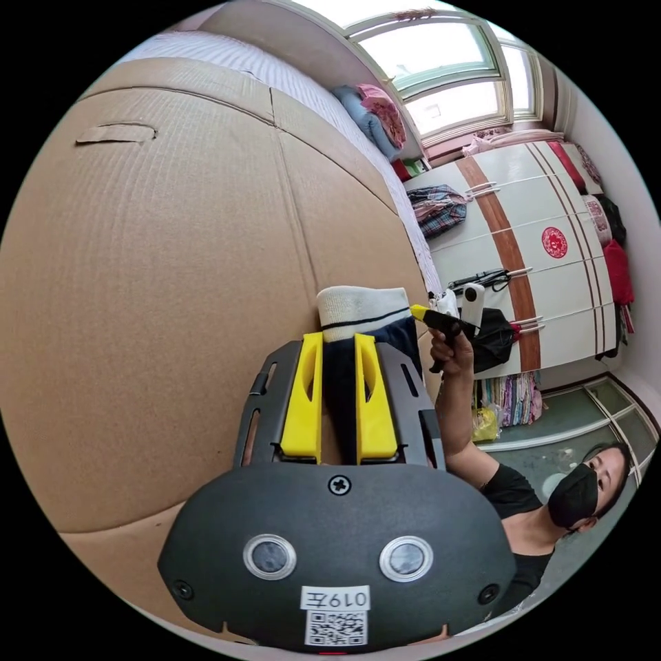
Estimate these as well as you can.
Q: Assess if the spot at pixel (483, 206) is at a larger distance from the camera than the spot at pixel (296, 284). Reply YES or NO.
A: YES
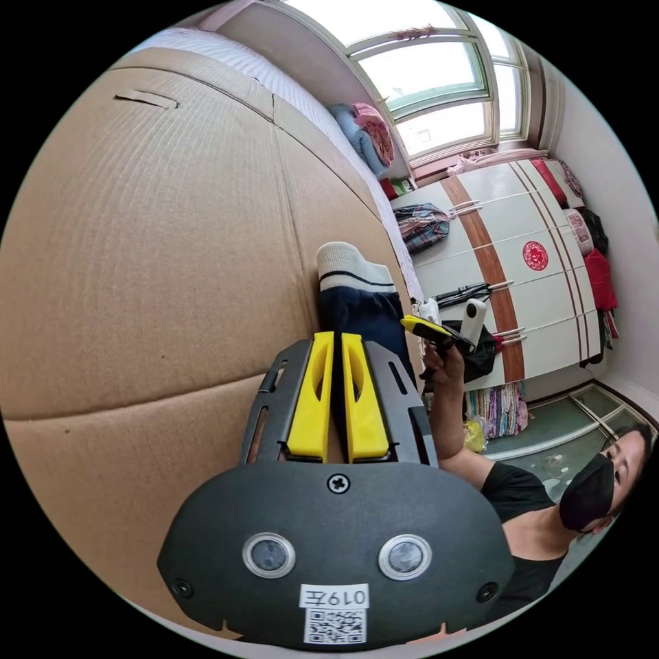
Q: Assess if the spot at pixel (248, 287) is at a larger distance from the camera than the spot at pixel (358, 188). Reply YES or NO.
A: NO
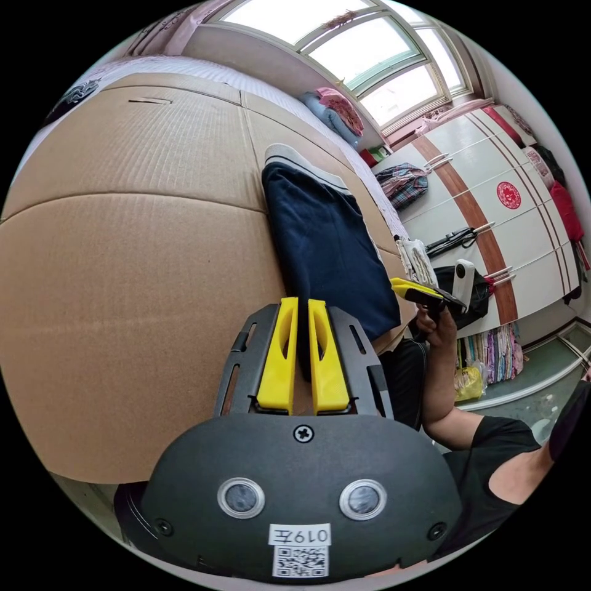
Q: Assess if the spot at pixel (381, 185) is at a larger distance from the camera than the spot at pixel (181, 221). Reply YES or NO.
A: YES
